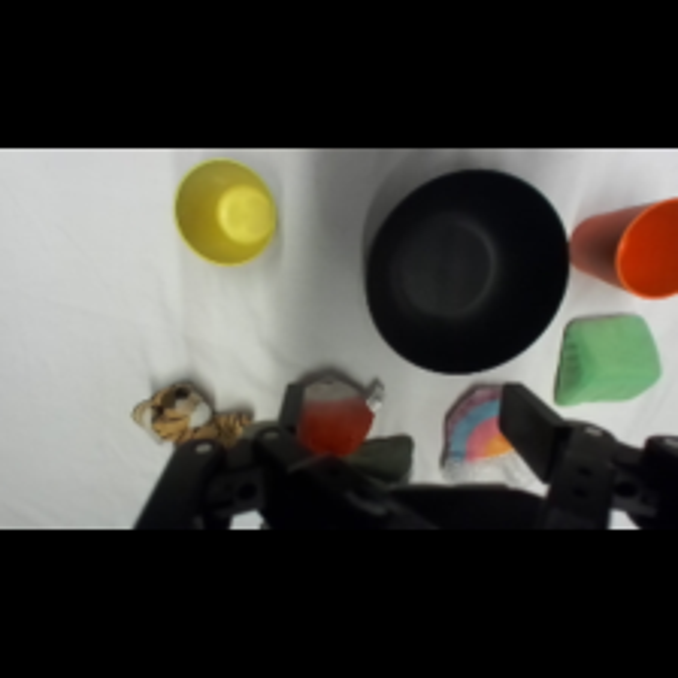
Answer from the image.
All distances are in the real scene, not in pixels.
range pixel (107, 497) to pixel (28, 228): 12.7 inches
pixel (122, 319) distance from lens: 15.3 inches
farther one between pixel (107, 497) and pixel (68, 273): Pixel (107, 497)
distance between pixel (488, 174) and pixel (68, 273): 16.2 inches
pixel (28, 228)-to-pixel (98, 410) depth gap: 2.4 inches
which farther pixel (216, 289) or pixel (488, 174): Pixel (216, 289)
